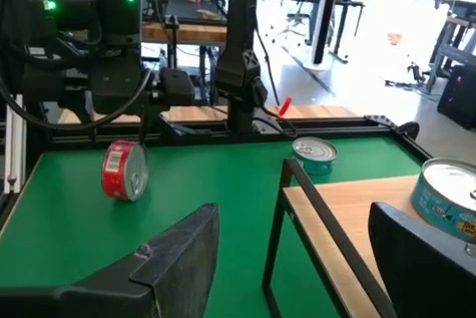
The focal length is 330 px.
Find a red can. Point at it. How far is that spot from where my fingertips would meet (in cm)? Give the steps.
Where the fingertips would meet: at (301, 220), depth ≈ 10.9 cm
Red can: at (124, 171), depth ≈ 43.6 cm
Ahead = object depth - fingertip depth = 43.6 - 10.9 = 32.7 cm
Right of the fingertips ≈ -20.4 cm
Down from the fingertips ≈ -1.0 cm
Total distance = √(ahead² + right² + down²) = √(32.7² + (-20.4)² + (-1.0)²) = 38.6 cm
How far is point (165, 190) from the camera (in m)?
0.516
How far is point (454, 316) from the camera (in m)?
0.067
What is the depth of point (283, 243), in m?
0.449
